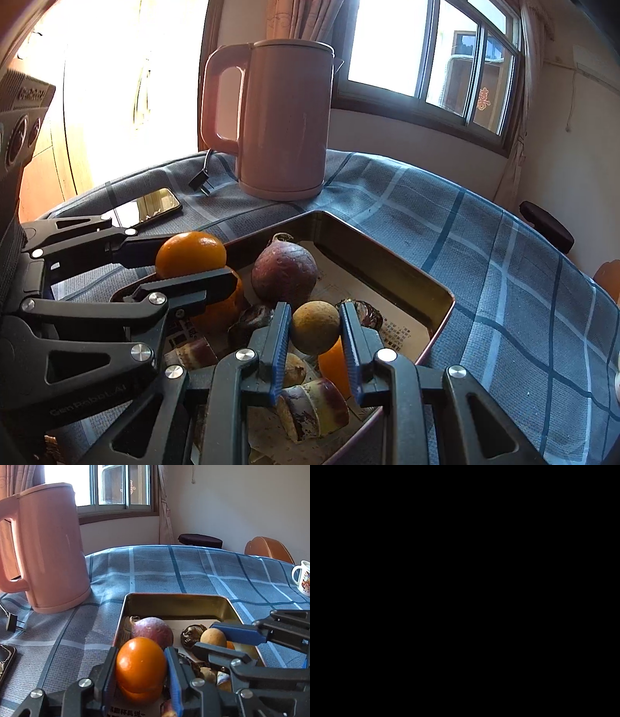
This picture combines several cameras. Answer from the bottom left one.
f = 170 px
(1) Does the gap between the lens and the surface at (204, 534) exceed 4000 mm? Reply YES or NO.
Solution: NO.
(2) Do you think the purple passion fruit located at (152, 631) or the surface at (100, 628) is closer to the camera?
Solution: The purple passion fruit located at (152, 631).
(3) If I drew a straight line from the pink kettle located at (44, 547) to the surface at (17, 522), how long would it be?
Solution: 68 mm.
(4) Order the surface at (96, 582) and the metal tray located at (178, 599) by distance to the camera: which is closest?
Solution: The metal tray located at (178, 599).
